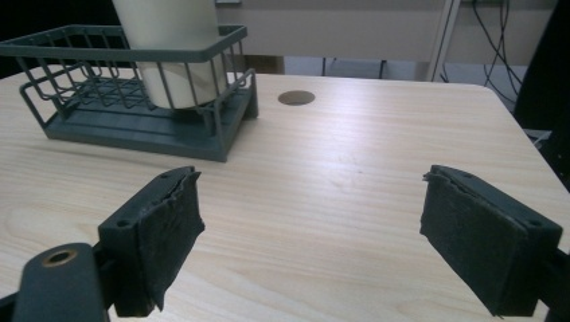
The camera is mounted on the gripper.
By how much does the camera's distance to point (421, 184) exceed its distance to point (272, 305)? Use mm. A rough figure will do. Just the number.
77
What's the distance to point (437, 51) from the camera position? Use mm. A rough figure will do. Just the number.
1402
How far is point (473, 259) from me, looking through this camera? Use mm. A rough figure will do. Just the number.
74
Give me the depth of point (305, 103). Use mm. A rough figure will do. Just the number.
378
